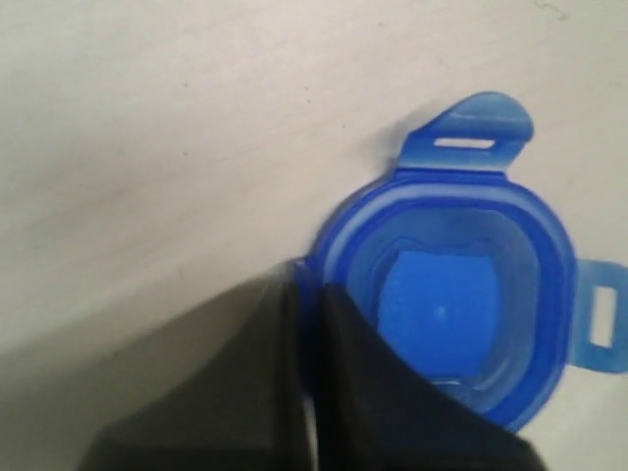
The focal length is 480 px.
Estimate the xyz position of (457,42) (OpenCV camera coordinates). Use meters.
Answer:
(0.044, -0.052, 0.147)

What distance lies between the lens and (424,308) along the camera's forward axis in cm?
13.7

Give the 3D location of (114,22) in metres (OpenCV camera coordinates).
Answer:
(-0.045, -0.044, 0.111)

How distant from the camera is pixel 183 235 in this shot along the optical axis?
0.389ft

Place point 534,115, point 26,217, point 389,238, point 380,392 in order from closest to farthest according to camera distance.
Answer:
1. point 380,392
2. point 26,217
3. point 389,238
4. point 534,115

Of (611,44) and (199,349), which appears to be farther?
(611,44)

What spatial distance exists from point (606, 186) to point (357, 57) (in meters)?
0.109

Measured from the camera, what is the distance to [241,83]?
0.400ft

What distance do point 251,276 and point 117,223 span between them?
0.035 meters

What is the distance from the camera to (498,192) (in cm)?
14.1

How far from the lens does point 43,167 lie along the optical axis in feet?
0.355

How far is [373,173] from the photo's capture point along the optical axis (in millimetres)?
137

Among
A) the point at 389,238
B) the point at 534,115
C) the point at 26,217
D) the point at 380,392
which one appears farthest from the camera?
the point at 534,115

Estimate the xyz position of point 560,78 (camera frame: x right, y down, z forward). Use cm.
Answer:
(8.3, -4.5, 16.4)

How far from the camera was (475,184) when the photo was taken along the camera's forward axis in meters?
0.140

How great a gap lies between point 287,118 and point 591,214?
0.390ft

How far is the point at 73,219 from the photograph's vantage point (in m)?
0.110

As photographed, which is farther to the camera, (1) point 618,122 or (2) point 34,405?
(1) point 618,122

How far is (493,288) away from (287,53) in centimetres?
9.0

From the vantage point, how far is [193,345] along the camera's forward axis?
12.1 cm

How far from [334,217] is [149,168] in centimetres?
4.9

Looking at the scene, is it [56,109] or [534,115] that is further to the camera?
[534,115]

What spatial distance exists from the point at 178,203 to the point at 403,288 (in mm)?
65
